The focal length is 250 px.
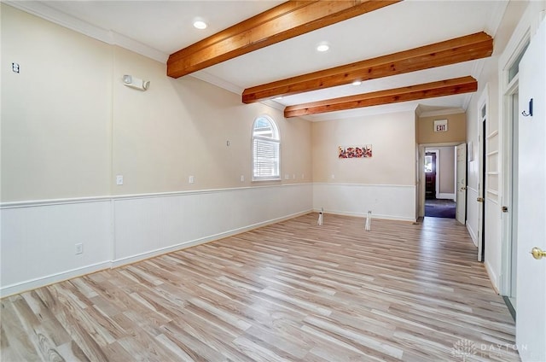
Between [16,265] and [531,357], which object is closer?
[531,357]

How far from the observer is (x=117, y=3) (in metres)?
2.62

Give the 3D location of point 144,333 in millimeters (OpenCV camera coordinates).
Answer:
(-1015, 1204, 1975)

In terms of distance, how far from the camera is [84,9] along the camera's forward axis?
2748 mm

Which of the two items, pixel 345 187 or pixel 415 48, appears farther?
pixel 345 187

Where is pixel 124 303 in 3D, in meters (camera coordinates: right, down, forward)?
(-1.44, 1.19, 2.42)

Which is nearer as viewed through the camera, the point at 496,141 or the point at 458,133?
the point at 496,141

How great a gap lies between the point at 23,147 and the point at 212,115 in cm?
268

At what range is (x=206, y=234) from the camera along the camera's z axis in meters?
4.56

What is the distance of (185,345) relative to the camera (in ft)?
6.05

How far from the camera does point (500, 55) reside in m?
2.67

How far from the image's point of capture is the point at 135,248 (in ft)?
11.6

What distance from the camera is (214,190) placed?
4.72m

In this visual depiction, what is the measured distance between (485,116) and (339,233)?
10.0 ft

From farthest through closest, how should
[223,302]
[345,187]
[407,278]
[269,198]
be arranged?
1. [345,187]
2. [269,198]
3. [407,278]
4. [223,302]

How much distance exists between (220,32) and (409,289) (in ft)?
12.2

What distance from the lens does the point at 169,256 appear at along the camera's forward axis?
12.5ft

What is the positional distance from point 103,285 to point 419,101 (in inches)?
275

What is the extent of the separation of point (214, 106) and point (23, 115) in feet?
8.77

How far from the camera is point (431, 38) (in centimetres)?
321

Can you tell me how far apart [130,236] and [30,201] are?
116cm

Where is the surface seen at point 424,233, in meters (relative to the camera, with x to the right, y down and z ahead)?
(3.16, 1.09, 5.21)

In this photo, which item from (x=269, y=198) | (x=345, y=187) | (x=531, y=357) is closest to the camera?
(x=531, y=357)
